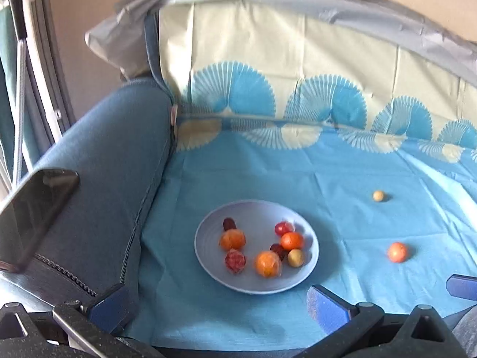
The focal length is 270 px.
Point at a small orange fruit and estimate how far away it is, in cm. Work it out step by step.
Pixel: (232, 238)
Opposite edges: (219, 240), (245, 238)
Span in the image = √((245 - 219)² + (240 - 238)²) = 26 px
Actual span ≈ 4.0 cm
Depth = focal length × actual span / span in the image = 270 × 4.0 / 26 = 41.5 cm
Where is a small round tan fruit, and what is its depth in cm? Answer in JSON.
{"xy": [296, 257], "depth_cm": 40.1}
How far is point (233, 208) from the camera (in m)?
0.49
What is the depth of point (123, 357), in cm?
6.2
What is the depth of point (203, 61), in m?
0.65
